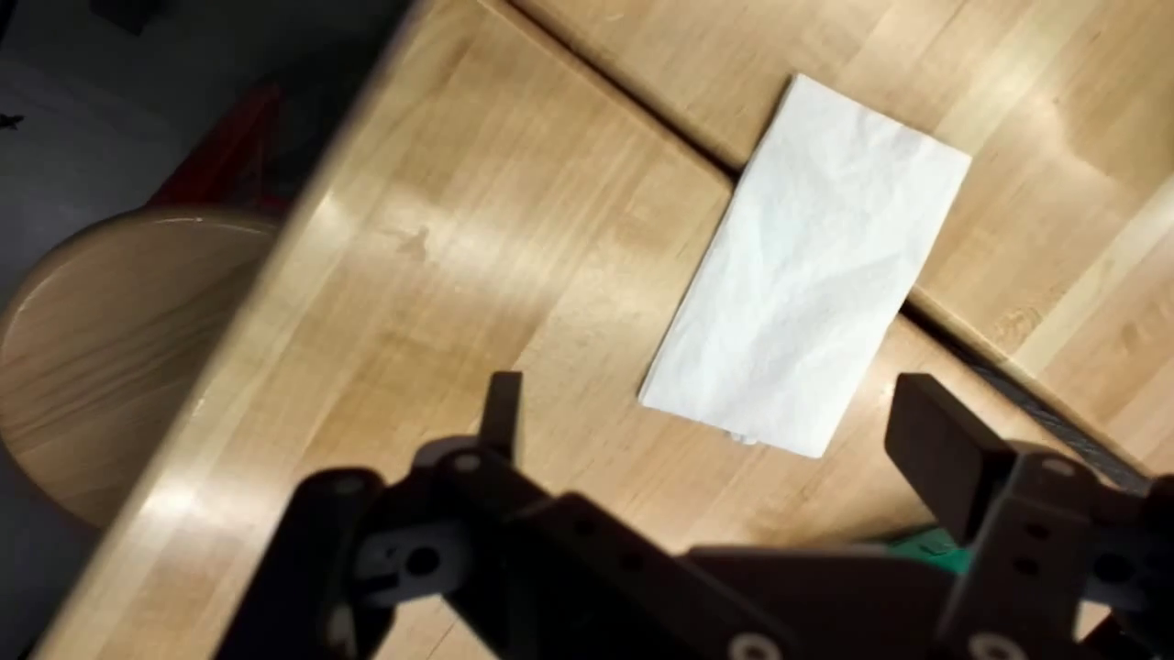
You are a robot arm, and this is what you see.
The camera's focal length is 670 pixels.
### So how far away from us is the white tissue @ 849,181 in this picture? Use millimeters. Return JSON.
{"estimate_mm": 268}

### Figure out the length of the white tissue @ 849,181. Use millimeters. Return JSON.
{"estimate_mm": 147}

